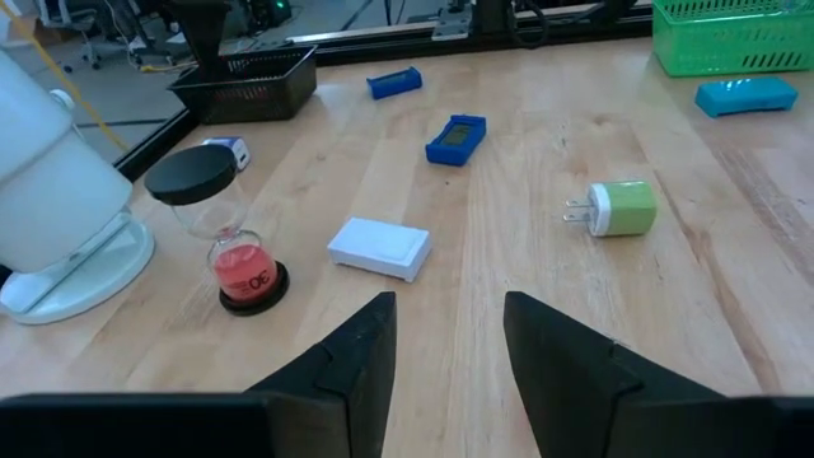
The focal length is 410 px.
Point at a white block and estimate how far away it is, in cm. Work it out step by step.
Pixel: (379, 247)
Edges: (337, 235), (425, 258)
Apparent span = √((425 - 337)² + (258 - 235)²) = 91 px
Physical span ≈ 6.2 cm
Distance = focal length × physical span / apparent span = 410 × 6.2 / 91 = 27.9 cm
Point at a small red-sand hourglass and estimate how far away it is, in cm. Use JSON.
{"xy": [191, 182], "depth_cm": 20.0}
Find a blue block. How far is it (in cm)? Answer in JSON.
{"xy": [753, 94], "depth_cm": 34.3}
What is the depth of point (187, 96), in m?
0.481
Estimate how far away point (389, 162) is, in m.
0.377
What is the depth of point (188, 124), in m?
0.495
